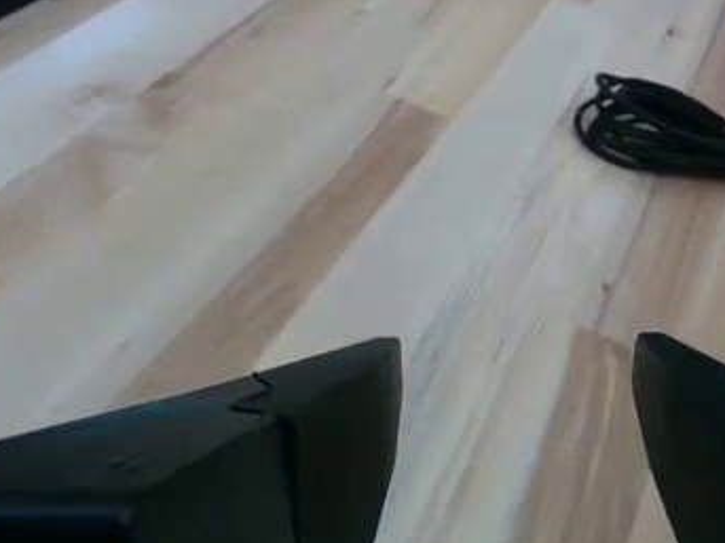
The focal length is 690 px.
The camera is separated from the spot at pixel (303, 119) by 324 millimeters.
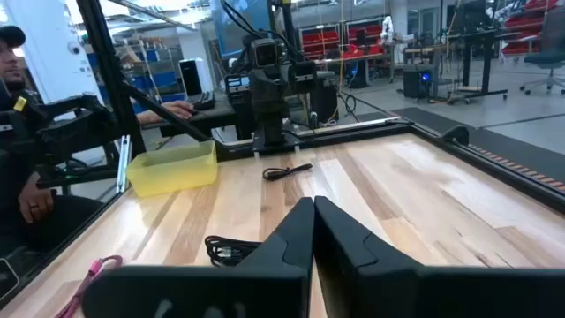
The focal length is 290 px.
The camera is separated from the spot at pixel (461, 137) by 623 millimeters.
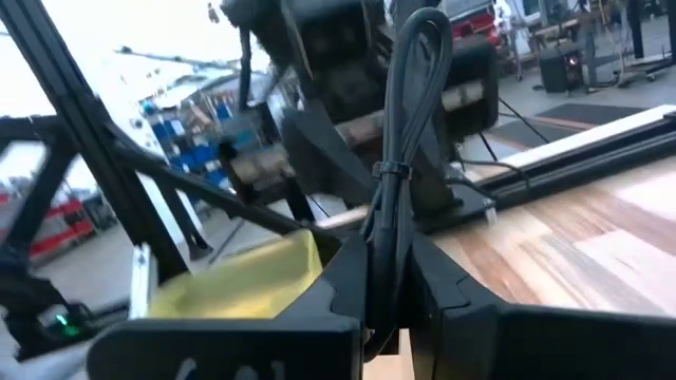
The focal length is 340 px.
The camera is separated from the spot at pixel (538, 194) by 404 millimeters.
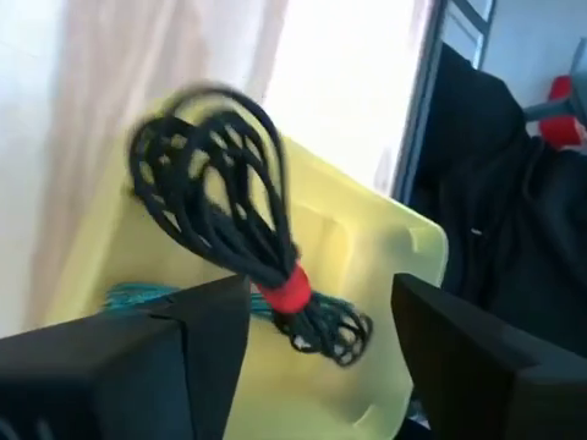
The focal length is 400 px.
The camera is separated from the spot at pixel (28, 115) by 157 millimeters.
